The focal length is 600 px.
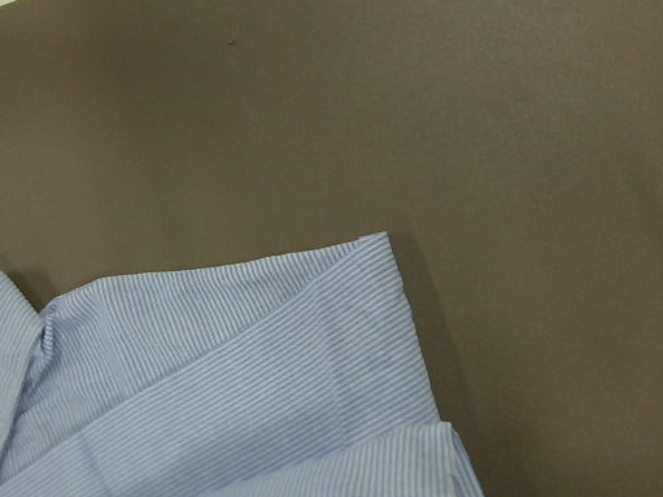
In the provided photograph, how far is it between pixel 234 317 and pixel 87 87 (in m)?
0.154

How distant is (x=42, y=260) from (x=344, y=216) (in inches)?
6.77

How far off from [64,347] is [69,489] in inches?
2.91

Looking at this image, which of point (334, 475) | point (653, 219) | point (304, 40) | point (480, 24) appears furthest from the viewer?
point (304, 40)

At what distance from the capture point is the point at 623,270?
25.2 centimetres

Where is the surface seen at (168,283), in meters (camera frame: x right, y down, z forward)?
(-0.083, 0.018, 0.305)

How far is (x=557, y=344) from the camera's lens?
0.255 metres

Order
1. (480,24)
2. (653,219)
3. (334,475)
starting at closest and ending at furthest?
(334,475)
(653,219)
(480,24)

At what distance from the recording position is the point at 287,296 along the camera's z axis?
11.31 inches

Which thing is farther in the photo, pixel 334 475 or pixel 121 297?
pixel 121 297

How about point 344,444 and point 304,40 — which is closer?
point 344,444

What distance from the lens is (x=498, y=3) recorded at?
277 mm

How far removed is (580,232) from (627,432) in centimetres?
8.5

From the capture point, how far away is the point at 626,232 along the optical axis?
253 mm

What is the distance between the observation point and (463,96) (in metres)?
0.276

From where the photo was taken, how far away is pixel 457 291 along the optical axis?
268mm

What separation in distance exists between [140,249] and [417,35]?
0.174 metres

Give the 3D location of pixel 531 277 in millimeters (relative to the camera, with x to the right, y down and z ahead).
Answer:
(86, 12, 260)

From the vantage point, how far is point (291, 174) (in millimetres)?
295

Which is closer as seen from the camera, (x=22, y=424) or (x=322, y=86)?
(x=322, y=86)

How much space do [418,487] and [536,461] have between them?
0.228 ft

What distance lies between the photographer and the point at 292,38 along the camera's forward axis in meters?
0.302

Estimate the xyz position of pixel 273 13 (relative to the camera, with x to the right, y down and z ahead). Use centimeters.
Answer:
(-2.9, -11.8, 30.6)
